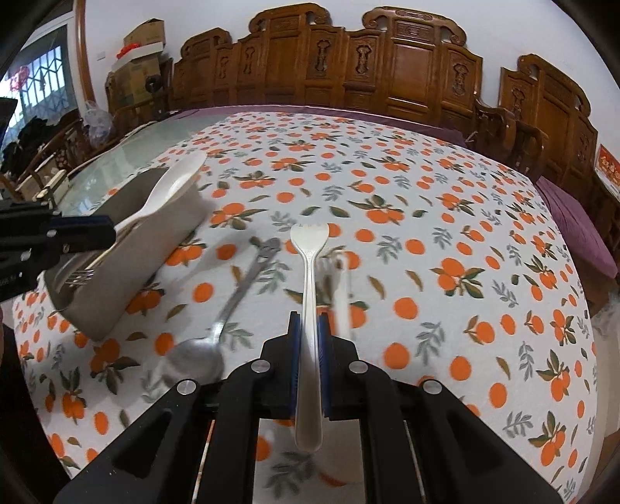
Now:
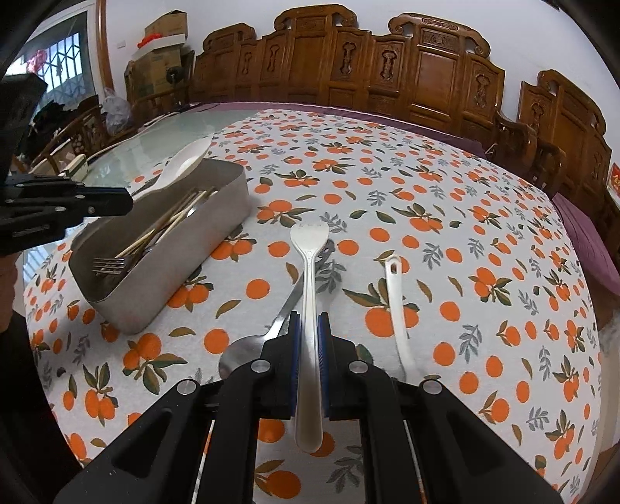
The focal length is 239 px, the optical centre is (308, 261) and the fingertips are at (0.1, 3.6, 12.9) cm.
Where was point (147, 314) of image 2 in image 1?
[109, 321]
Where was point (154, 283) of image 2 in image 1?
[116, 291]
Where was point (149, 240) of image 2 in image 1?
[113, 251]
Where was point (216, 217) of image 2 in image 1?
[170, 224]
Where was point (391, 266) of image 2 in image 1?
[337, 263]
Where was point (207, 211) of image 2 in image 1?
[163, 219]
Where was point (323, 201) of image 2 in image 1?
[276, 201]
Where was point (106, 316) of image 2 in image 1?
[78, 324]
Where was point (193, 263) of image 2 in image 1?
[148, 270]
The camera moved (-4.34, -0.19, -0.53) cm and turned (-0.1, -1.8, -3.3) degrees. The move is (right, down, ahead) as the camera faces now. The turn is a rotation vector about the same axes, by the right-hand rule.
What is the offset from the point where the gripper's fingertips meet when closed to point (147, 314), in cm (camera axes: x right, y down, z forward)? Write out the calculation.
Same point in image 1: (109, 321)
Lens distortion: too large to triangulate
Estimated depth ≈ 16.9 cm
Right of the camera ≈ -13.9 cm
Down from the camera ≈ 4.6 cm
From the fingertips = (right, down, depth) − fingertips = (-13.9, 4.6, 16.9) − (0.1, 3.6, 12.9) = (-14.0, 1.0, 4.0) cm
If I closed now, would that point be between the fingertips? no
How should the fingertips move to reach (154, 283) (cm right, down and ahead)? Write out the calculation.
Same point in image 1: (116, 291)
Lens distortion: too large to triangulate
Estimated depth ≈ 16.8 cm
Right of the camera ≈ -12.7 cm
Down from the camera ≈ 1.8 cm
From the fingertips = (right, down, depth) − fingertips = (-12.7, 1.8, 16.8) − (0.1, 3.6, 12.9) = (-12.8, -1.8, 3.9) cm
If I closed now, would that point be between the fingertips? no
